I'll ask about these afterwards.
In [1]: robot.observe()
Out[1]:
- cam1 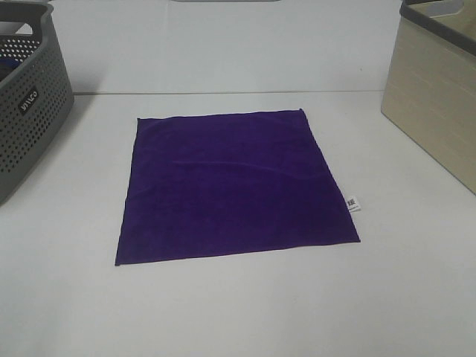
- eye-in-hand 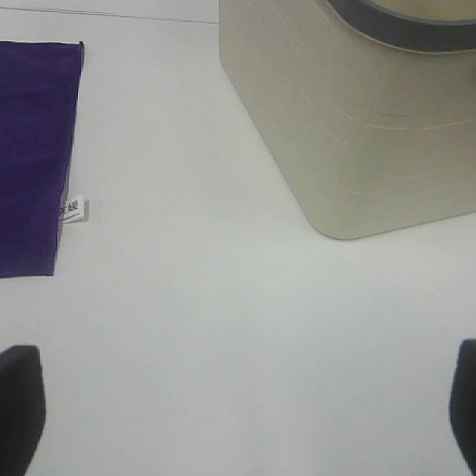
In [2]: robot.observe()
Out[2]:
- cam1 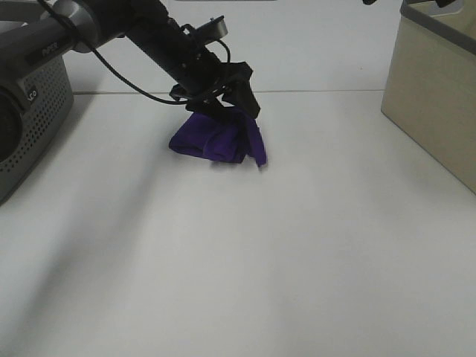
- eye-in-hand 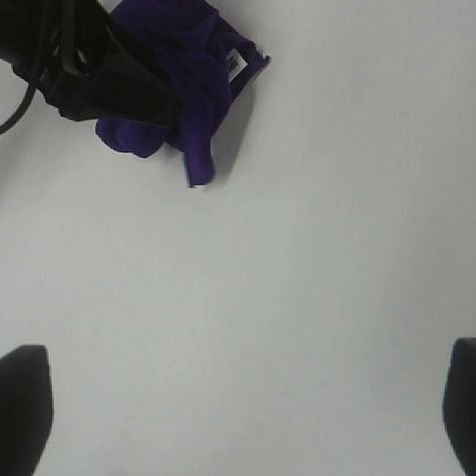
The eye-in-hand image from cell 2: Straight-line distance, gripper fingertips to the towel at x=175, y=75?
34.6 cm

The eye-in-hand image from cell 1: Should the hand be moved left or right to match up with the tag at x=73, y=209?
left

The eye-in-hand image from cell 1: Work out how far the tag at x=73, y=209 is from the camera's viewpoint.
45.6 cm

